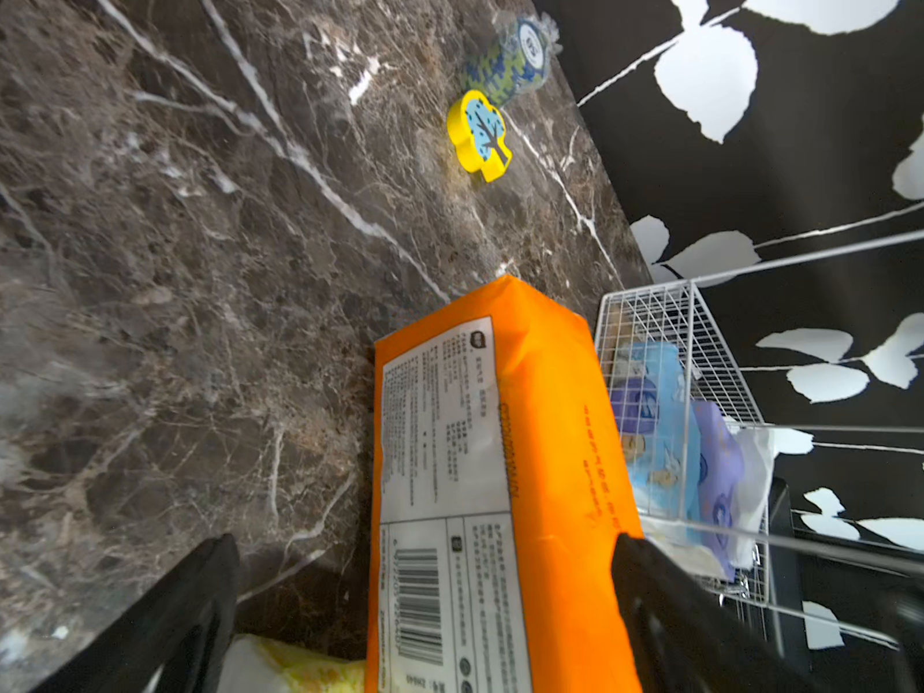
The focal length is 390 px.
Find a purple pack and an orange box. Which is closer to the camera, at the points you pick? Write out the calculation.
Purple pack: at (721, 457), depth ≈ 36.8 cm
Orange box: at (488, 451), depth ≈ 14.4 cm
Depths: 14.4 < 36.8
Closer to the camera: orange box
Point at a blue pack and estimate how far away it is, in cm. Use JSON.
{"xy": [652, 421], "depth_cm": 31.5}
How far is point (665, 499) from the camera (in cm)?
30.1
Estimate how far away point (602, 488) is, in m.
0.151
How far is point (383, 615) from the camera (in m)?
0.157
